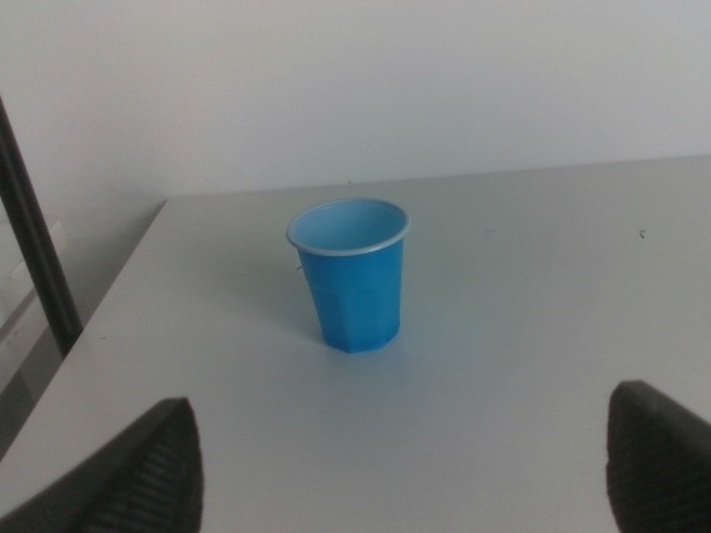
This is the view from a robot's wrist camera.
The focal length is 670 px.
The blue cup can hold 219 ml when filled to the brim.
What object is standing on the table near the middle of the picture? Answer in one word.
Cup
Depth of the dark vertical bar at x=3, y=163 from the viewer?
0.422 m
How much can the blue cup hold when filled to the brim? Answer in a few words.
219 ml
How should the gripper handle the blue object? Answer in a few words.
Grip it gently, keeping it upright.
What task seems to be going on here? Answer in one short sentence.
The gripper seems to be reaching to pick up the blue cup.
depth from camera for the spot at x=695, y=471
0.087 m
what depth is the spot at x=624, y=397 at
0.109 m
